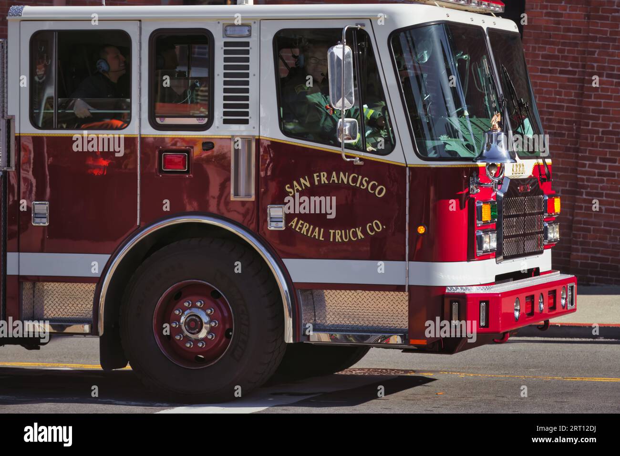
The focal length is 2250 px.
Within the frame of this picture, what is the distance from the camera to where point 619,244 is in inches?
1196

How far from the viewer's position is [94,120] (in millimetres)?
15937

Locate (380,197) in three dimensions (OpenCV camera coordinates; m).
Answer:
(0.47, -0.21, 15.03)

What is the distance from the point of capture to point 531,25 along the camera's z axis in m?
30.7

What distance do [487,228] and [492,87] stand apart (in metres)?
1.48

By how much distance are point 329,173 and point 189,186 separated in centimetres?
107

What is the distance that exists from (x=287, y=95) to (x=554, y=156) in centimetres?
1578

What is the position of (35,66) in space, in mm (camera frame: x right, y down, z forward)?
(-1965, -1156, 16094)

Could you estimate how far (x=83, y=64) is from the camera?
1606 cm

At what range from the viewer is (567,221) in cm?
3083

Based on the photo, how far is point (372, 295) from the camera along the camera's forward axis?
50.2 ft

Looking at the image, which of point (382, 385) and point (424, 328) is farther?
point (382, 385)

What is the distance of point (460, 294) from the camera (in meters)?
14.8

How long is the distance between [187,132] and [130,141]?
1.43 feet

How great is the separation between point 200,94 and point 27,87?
1.33 m

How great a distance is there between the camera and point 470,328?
1480 centimetres

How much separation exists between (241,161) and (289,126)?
0.41 m

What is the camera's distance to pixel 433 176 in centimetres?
1480

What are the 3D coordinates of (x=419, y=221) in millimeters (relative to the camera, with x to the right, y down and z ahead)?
(726, -43, 14914)
